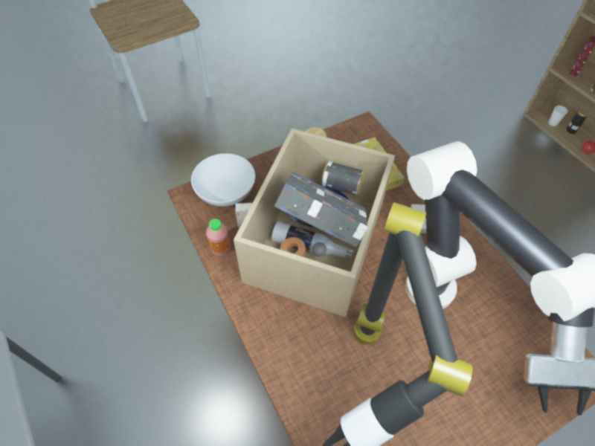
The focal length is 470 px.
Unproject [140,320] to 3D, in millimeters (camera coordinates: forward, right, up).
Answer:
(1909, -641, -395)

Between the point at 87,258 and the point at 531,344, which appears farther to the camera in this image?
the point at 87,258

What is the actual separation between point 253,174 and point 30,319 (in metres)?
1.190

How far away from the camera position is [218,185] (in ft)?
4.888

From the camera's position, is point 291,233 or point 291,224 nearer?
point 291,233

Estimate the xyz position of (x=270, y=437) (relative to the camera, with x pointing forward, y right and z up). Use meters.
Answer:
(1.663, -0.096, -0.762)

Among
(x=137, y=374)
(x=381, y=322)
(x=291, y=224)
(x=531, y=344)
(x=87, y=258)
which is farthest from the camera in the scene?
(x=87, y=258)

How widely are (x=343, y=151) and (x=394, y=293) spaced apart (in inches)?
16.49

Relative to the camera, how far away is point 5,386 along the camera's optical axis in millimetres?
1308

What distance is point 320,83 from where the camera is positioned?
9.005 ft

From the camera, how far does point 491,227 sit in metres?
0.961

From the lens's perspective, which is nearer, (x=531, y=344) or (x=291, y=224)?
(x=531, y=344)

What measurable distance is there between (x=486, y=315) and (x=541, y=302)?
0.322 m

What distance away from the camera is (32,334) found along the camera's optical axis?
1872mm

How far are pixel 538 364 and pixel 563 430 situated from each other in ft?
3.343

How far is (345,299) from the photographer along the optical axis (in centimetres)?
116.5

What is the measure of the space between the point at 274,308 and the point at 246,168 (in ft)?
1.540

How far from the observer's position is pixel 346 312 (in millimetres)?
1222

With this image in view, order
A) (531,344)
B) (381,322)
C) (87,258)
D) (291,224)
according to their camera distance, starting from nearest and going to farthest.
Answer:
(381,322) < (531,344) < (291,224) < (87,258)

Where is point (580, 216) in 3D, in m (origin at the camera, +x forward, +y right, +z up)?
(2.217, 1.339, 0.030)

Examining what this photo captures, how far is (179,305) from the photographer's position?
1947mm

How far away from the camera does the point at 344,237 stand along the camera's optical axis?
108.2cm

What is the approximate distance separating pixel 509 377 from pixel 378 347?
1.067 feet
